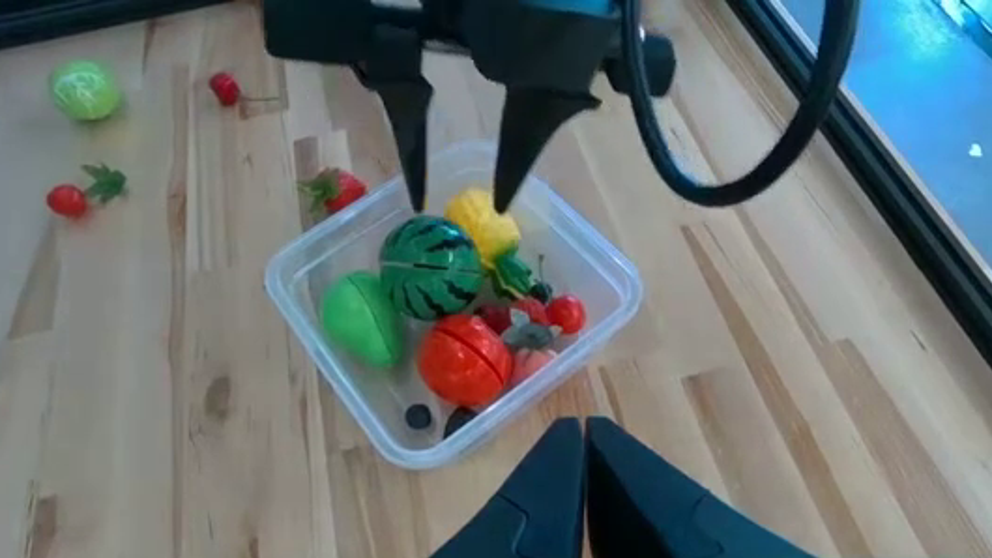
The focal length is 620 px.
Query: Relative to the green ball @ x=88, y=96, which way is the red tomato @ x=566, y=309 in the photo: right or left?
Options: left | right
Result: right
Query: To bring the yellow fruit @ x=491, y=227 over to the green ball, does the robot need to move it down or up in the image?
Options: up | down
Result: up
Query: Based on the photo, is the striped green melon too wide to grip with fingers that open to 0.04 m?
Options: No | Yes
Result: Yes
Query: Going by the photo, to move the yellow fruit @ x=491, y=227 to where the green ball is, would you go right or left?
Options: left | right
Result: left
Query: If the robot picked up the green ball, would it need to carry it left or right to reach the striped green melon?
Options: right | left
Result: right
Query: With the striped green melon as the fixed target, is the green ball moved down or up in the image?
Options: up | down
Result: down
